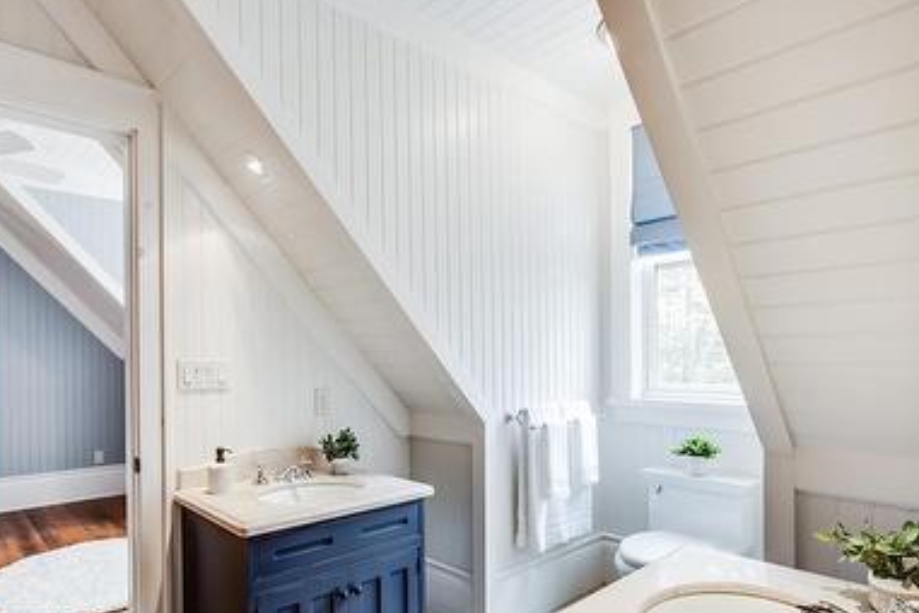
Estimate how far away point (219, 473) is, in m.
2.090
